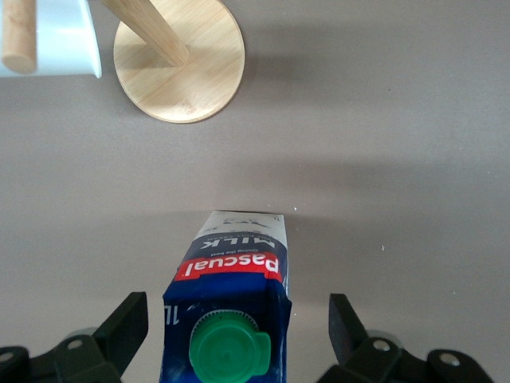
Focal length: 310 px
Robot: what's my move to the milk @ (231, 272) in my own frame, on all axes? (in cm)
left 0.3 / up 2.4 / back 0.7
